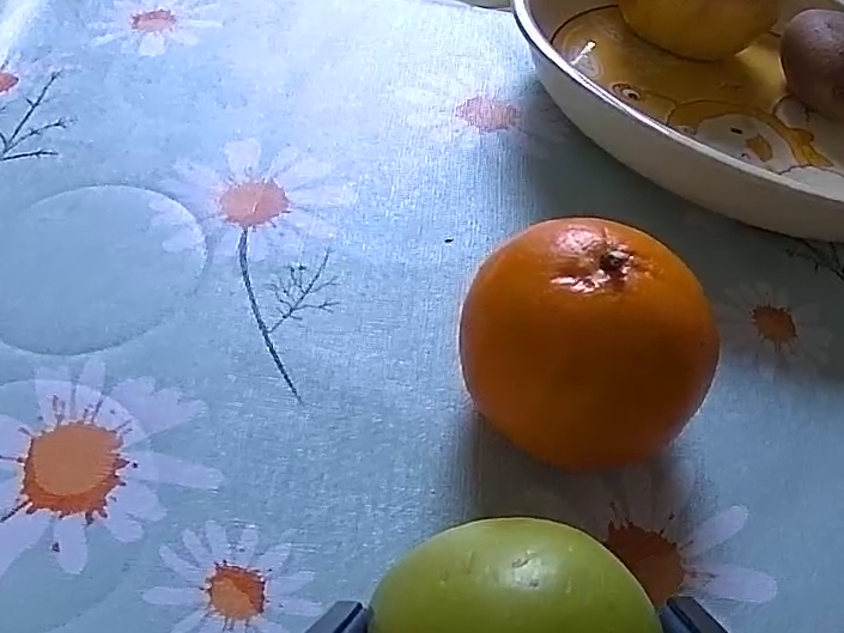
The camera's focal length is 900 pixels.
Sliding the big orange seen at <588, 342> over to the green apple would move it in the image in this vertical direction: down.
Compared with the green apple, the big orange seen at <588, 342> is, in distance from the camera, farther.
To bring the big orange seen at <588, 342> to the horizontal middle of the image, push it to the left.
